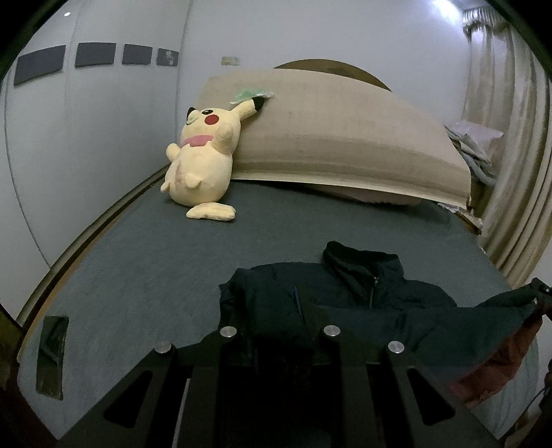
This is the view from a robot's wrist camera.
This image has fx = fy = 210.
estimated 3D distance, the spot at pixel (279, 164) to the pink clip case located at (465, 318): Can't see any pink clip case
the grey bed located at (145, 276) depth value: 0.33 m
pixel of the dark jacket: (348, 293)
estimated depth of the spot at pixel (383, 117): 0.62 m
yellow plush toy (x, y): (202, 162)
